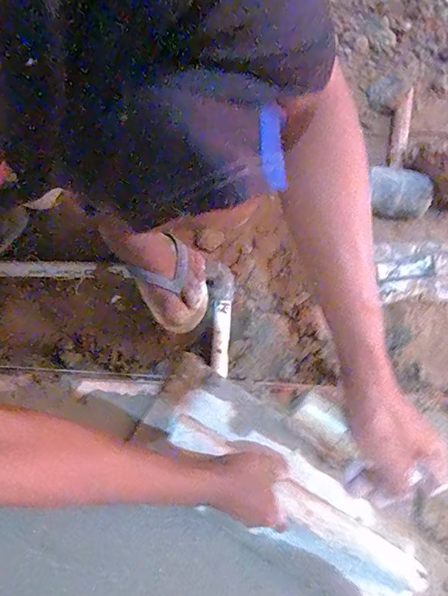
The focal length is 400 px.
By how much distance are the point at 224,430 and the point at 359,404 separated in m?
0.25

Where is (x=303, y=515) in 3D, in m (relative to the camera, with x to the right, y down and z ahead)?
(0.094, 0.258, 0.479)

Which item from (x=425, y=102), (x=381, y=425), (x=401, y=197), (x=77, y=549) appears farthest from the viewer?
(x=425, y=102)

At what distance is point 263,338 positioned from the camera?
64.1cm

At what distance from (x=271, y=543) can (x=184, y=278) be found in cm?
37.9

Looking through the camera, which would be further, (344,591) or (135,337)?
(135,337)

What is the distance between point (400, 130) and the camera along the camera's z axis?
68.7cm

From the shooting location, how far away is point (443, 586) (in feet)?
1.71

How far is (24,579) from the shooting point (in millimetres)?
412

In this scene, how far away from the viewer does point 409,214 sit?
2.080 ft

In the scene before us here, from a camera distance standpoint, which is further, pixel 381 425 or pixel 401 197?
pixel 401 197

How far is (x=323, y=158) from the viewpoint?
326mm

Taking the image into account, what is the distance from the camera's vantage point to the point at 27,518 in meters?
0.45

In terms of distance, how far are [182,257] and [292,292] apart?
188mm

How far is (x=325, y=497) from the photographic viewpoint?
52.6 centimetres

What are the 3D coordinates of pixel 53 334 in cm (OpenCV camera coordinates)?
(-28.3, 6.0, 66.4)

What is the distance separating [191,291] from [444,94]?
1.922ft

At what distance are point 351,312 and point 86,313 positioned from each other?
1.517 feet

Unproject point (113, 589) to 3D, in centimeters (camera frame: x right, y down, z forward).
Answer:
(-12.7, 33.5, 46.4)

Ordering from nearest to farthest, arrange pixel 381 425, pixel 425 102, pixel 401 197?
pixel 381 425 → pixel 401 197 → pixel 425 102

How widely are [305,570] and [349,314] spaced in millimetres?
385

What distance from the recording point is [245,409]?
55.2 cm
